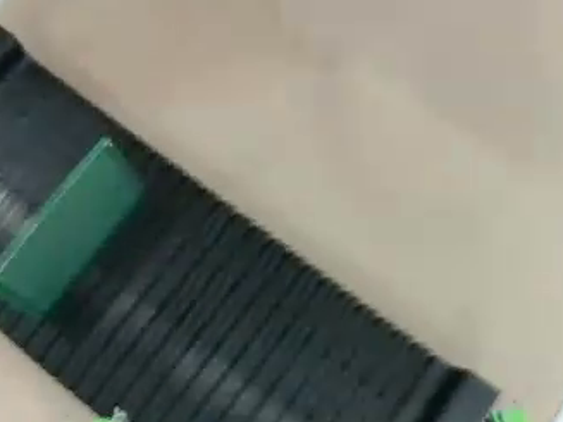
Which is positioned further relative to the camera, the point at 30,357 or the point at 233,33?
the point at 233,33

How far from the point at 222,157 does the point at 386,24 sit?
20.0 cm

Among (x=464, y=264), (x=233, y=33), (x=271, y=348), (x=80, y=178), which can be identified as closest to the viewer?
(x=80, y=178)

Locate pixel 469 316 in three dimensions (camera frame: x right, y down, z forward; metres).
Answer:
(0.147, 0.081, 0.468)

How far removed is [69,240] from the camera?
40.7 centimetres

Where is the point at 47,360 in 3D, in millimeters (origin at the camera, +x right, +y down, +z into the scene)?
(-167, 104, 414)

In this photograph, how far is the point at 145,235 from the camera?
0.448 metres

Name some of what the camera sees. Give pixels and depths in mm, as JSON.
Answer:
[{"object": "rack", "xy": [247, 350], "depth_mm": 426}, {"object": "PCB", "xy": [64, 228], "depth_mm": 396}]

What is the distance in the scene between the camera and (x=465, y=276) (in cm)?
47.8

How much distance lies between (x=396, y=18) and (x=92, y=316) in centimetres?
37.3

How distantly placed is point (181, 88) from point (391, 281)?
23.4cm

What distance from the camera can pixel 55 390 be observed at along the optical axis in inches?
16.82

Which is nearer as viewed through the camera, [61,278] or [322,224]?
[61,278]

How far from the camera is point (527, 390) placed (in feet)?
1.474

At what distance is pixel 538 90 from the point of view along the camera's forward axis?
54.4 centimetres

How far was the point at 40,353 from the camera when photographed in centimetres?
41.5

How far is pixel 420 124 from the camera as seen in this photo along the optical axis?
0.520m

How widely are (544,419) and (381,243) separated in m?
0.193
